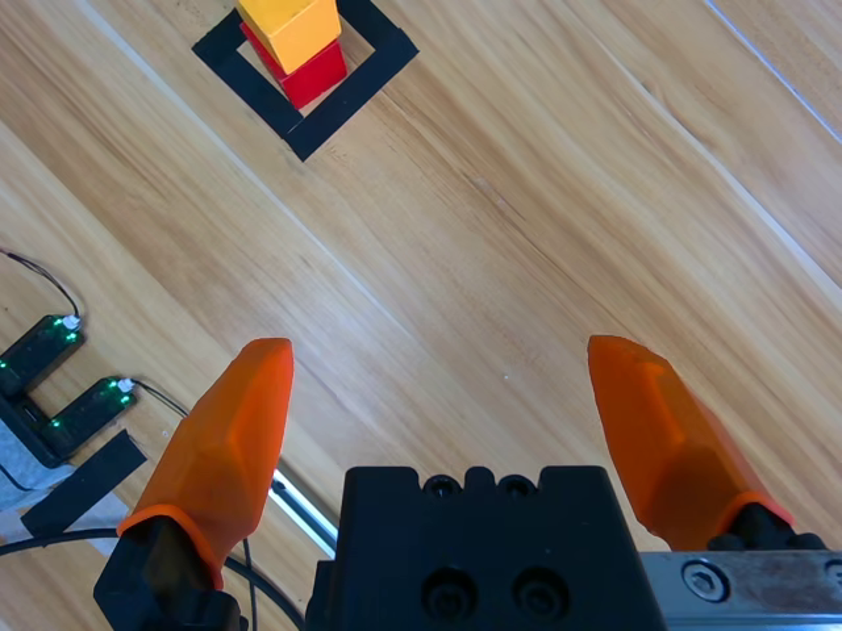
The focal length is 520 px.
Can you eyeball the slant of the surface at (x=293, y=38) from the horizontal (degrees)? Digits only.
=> 88
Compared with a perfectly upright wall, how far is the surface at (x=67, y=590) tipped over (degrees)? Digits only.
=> 90
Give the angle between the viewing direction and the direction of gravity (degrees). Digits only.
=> 0
